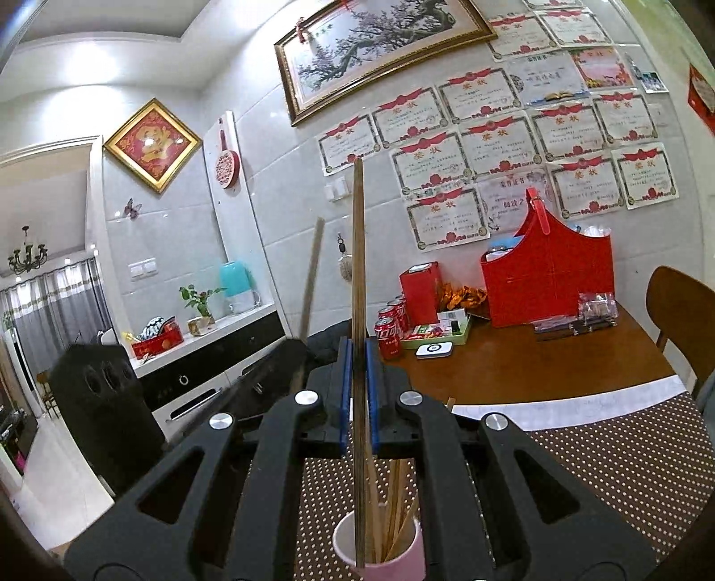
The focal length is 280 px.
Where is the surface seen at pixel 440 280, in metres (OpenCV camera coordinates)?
(0.292, 0.018, 0.965)

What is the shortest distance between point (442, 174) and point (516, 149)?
0.925ft

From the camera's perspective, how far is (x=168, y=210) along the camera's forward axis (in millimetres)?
1261

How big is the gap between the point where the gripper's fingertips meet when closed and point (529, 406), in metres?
0.42

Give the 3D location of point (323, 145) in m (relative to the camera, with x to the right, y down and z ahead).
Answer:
(-0.152, -0.554, 1.085)

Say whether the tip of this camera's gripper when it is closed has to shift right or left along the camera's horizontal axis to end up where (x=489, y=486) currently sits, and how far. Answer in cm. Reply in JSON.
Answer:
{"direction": "right", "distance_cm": 3.3}

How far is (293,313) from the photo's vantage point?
1.43 meters

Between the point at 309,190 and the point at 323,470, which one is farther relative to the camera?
the point at 309,190

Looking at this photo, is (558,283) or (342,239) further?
(342,239)

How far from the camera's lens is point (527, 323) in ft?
2.20

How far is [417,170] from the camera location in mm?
925

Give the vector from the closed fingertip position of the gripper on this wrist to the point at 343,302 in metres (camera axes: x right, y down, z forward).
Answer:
(-0.070, 0.087, 1.112)

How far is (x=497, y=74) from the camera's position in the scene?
2.199 feet

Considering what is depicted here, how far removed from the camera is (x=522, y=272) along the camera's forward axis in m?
0.65

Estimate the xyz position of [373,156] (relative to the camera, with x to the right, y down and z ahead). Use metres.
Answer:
(0.055, -0.457, 0.994)

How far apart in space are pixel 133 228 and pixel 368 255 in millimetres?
1225

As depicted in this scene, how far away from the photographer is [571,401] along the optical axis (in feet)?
1.07

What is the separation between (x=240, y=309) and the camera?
4.594 feet

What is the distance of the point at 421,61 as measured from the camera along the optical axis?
2.545 ft

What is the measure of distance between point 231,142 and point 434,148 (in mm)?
1129

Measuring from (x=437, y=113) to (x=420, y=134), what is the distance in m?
0.10

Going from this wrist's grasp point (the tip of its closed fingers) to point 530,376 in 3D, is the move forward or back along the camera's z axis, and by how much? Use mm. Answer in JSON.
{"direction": "forward", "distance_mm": 327}

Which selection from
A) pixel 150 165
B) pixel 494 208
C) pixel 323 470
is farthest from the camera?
pixel 150 165

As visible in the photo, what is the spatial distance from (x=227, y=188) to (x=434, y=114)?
3.884 feet

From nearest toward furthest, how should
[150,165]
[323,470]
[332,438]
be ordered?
[332,438]
[323,470]
[150,165]

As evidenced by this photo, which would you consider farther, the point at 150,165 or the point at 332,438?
the point at 150,165

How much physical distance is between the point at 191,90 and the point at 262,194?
114.6 centimetres
